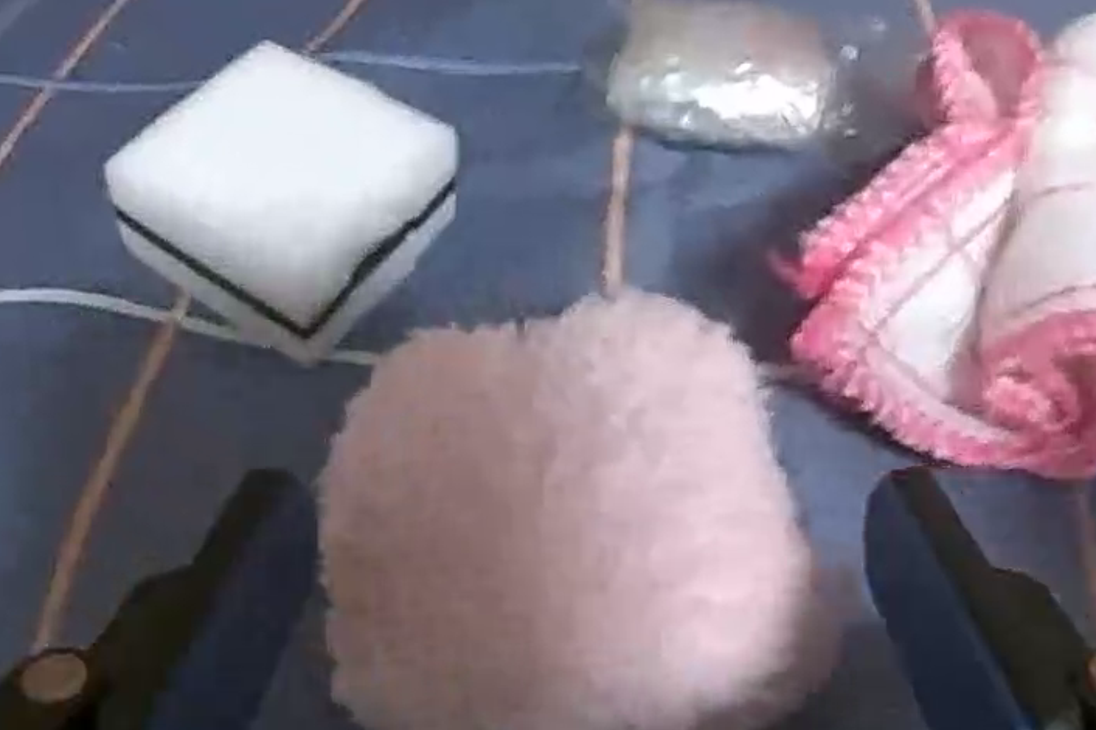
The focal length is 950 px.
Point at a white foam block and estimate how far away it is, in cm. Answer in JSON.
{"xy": [289, 190], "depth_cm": 17.9}
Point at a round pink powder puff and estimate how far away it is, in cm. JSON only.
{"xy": [565, 561], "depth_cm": 11.5}
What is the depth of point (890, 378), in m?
0.151
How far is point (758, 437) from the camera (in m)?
0.130
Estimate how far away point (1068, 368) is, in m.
0.137
